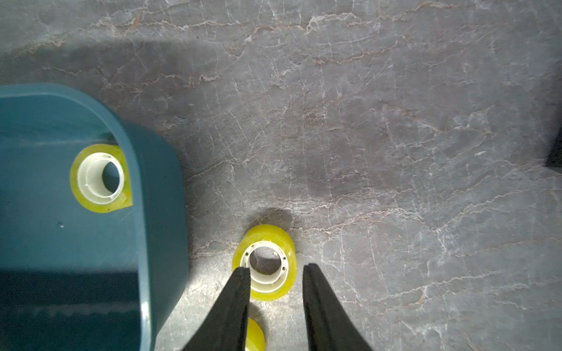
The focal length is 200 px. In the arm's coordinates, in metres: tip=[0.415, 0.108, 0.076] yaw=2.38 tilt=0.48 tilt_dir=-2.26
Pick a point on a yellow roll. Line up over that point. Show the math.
Yellow roll: pixel (254, 335)
Going straight down, the gripper lands at: (280, 246)
Offset right in the picture ≈ -0.020 m
Offset up in the picture ≈ -0.067 m
Picture right, in the arm's axes = (cos(yaw), sin(yaw)) = (cos(2.38), sin(2.38)) = (-0.724, 0.690)
Picture up, in the arm's axes = (-sin(yaw), cos(yaw)) = (-0.690, -0.724)
Move = offset right × picture right + offset up × picture up = -0.020 × (-0.724, 0.690) + (-0.067) × (-0.690, -0.724) = (0.061, 0.035) m
New position = tip + move = (0.415, 0.108) + (0.061, 0.035) = (0.476, 0.143) m
Length of the move = √(0.061² + 0.035²) = 0.070 m
Lined up to begin with (within 0.02 m)? 0.070 ≥ 0.02, so no
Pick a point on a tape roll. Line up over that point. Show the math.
Tape roll: pixel (102, 201)
Going straight down, the gripper lands at: (280, 246)
Offset right in the picture ≈ -0.134 m
Offset up in the picture ≈ 0.029 m
Picture right, in the arm's axes = (cos(yaw), sin(yaw)) = (cos(2.38), sin(2.38)) = (-0.724, 0.690)
Picture up, in the arm's axes = (-sin(yaw), cos(yaw)) = (-0.690, -0.724)
Move = offset right × picture right + offset up × picture up = -0.134 × (-0.724, 0.690) + 0.029 × (-0.690, -0.724) = (0.077, -0.113) m
New position = tip + move = (0.415, 0.108) + (0.077, -0.113) = (0.492, -0.005) m
Length of the move = √(0.077² + (-0.113)²) = 0.137 m
Lined up to begin with (within 0.02 m)? 0.137 ≥ 0.02, so no
